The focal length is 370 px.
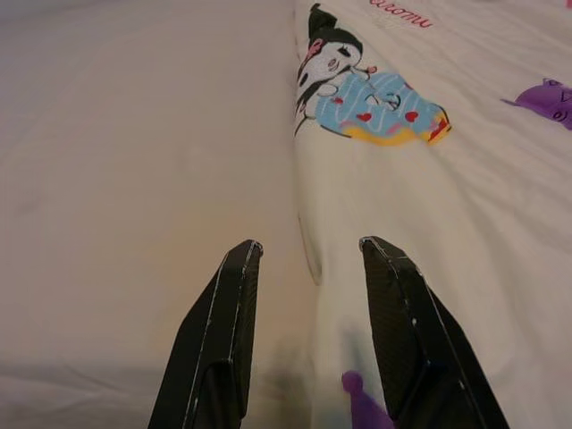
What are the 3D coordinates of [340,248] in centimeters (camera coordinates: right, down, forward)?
(3.3, 2.2, 23.7)

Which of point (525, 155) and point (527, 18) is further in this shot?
point (527, 18)

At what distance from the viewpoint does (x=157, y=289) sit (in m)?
0.270

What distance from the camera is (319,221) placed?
25.4cm

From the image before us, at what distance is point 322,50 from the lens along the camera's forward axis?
41.7 centimetres

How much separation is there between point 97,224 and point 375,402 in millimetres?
261

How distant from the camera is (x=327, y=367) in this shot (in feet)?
0.649

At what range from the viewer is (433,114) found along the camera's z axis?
1.147 feet

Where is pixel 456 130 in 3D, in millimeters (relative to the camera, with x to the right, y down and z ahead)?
(153, -77, 337)

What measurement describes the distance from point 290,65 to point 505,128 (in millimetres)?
274

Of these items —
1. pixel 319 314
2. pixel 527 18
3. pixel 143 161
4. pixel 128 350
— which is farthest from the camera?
pixel 527 18

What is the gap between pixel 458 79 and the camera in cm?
40.2

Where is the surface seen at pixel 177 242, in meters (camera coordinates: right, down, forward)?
(-0.091, 0.022, 0.296)

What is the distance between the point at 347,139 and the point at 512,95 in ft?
0.657

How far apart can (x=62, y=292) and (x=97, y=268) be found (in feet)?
0.095

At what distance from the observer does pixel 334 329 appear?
0.673ft

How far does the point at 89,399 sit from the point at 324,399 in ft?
0.547

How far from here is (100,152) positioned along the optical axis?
0.390m

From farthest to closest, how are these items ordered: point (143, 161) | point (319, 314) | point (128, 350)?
point (143, 161)
point (128, 350)
point (319, 314)

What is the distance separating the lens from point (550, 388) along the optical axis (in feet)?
0.634

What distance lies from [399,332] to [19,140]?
0.491m

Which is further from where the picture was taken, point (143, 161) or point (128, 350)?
point (143, 161)
